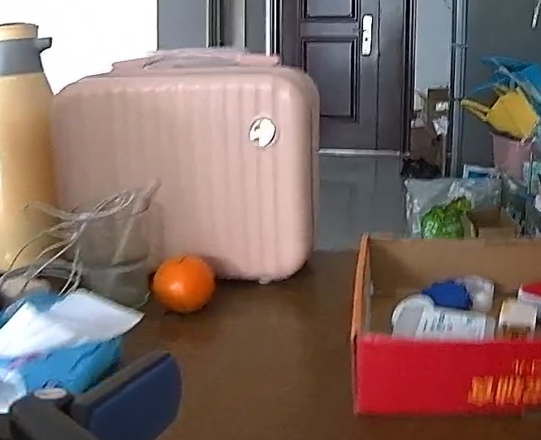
Q1. I wonder if the spot at pixel (517, 31) is further away from the camera than the white bottle seen at (446, 320). Format: JSON
A1. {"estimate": true}

Q2. the spot at pixel (132, 45) vs the spot at pixel (361, 15), which is further away
Format: JSON
A2. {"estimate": "spot at pixel (361, 15)"}

Q3. How much larger is the depth of the spot at pixel (530, 4) than that of the spot at pixel (358, 327) in m? Roughly is fine. Format: JSON
A3. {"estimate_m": 2.4}

Q4. Camera distance of the spot at pixel (361, 39) in m? Roughly is fine. Format: JSON
A4. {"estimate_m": 4.8}

